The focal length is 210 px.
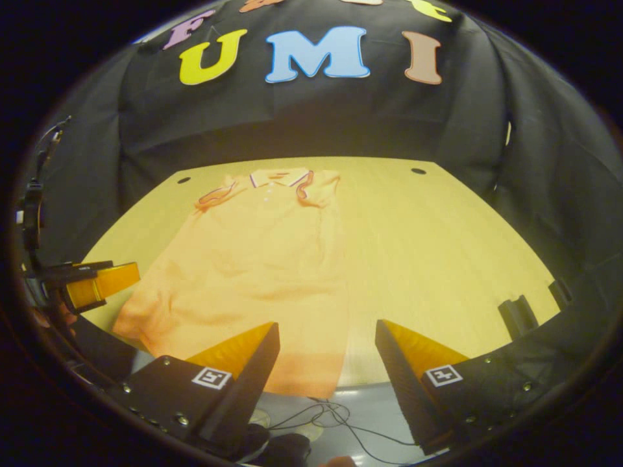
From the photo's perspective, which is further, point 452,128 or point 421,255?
point 452,128

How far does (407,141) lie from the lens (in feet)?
2.18

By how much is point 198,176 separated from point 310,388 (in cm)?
79.0

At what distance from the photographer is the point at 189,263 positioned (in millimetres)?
298

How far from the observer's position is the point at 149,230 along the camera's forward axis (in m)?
0.39

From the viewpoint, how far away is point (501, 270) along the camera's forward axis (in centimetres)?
24.8

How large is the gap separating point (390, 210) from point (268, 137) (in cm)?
54.5

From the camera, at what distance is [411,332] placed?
0.358 ft

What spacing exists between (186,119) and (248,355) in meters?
0.91

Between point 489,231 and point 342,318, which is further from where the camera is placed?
point 489,231

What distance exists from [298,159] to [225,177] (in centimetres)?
29.0

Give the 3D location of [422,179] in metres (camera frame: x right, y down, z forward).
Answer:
(0.342, -0.196, 0.562)

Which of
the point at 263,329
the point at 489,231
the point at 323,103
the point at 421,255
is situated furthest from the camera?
the point at 323,103

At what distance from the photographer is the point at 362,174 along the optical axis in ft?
1.91

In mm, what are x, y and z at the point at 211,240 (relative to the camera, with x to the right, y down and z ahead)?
(-183, 14, 350)

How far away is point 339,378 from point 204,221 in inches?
15.98

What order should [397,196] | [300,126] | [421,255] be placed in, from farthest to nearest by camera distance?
[300,126], [397,196], [421,255]

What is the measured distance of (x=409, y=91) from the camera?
504 mm

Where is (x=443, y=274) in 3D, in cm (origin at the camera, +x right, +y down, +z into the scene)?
(20.0, 7.0, 26.3)

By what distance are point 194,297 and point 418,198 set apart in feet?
1.71

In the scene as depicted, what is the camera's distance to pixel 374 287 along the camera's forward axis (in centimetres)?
25.9

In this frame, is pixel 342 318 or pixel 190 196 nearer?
pixel 342 318

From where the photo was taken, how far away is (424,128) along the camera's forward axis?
24.06 inches
